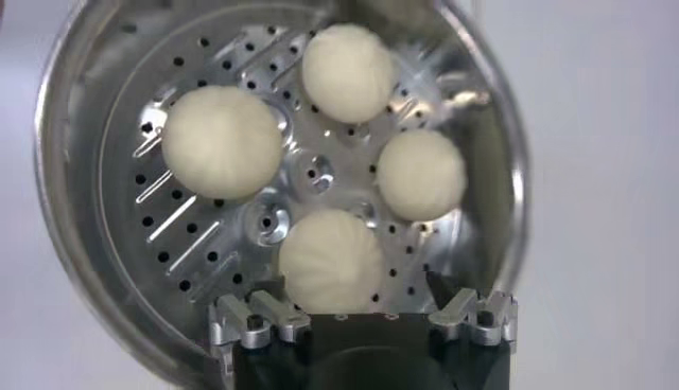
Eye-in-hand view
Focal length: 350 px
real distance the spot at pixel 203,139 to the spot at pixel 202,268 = 86 mm
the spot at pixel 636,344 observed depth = 361 mm
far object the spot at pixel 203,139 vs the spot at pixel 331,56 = the spot at pixel 331,56
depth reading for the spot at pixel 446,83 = 303 mm
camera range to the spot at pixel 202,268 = 232 mm
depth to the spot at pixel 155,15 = 228 mm
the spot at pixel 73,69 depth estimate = 170 mm
